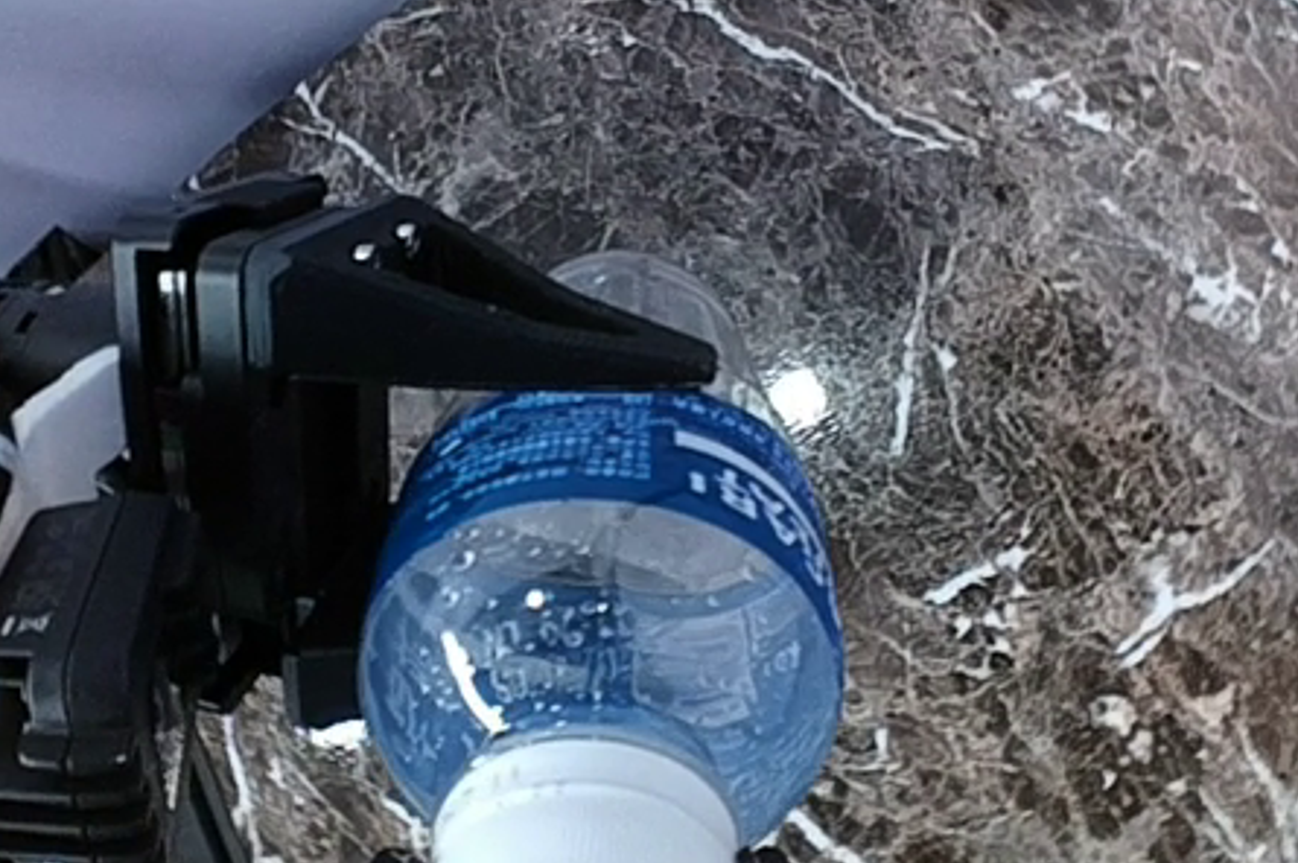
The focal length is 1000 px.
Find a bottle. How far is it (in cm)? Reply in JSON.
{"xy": [599, 677], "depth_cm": 11.2}
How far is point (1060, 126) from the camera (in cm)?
36.8
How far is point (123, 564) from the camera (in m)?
0.12
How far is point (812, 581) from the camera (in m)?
0.13
